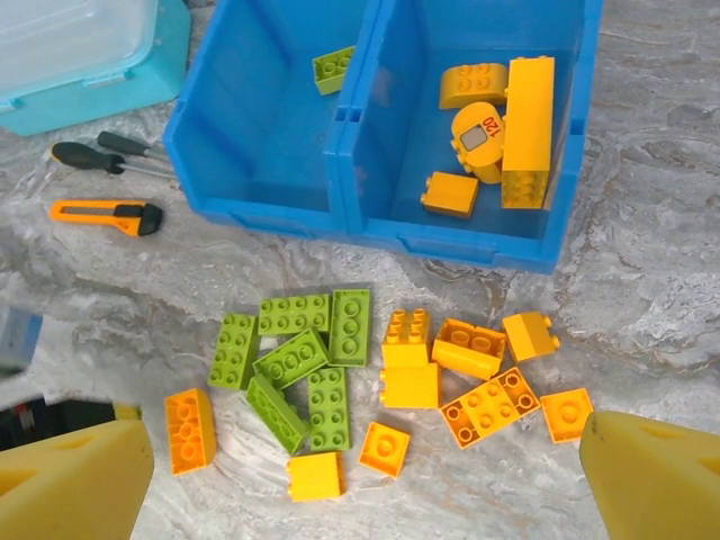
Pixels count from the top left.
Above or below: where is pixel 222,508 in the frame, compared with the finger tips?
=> Below
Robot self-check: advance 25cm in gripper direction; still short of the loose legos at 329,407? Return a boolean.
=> False
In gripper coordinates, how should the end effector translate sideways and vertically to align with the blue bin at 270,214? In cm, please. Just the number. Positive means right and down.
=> (-7.5, 4.1)
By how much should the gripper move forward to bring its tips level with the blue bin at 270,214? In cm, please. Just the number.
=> 28.1
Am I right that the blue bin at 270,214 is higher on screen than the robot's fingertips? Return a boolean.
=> True
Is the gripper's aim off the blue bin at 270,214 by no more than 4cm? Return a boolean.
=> False
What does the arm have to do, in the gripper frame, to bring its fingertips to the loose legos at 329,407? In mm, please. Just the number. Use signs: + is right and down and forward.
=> (-26, 176, 201)
